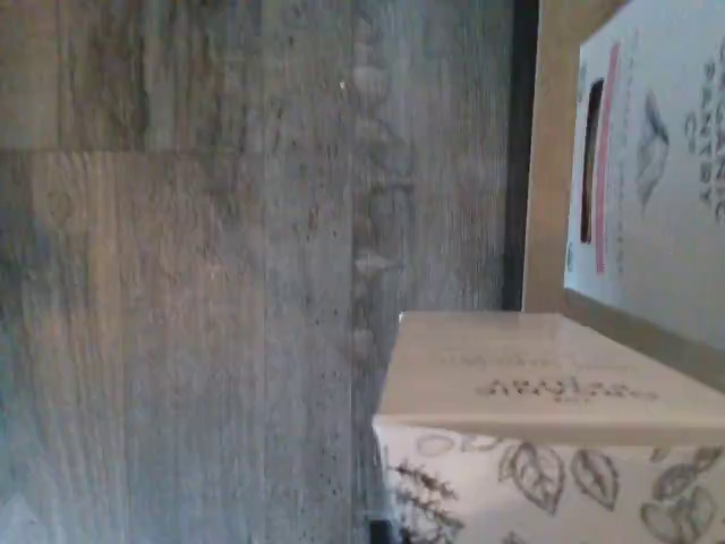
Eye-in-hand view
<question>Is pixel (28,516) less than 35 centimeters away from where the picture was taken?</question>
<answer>No</answer>
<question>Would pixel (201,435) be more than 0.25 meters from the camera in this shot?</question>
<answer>Yes</answer>
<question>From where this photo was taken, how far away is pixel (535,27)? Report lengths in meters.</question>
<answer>0.404 meters</answer>
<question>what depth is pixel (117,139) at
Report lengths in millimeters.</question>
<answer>413 millimeters</answer>
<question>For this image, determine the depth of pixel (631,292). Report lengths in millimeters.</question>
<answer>256 millimeters</answer>
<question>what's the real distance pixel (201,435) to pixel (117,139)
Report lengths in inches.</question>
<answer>7.4 inches</answer>
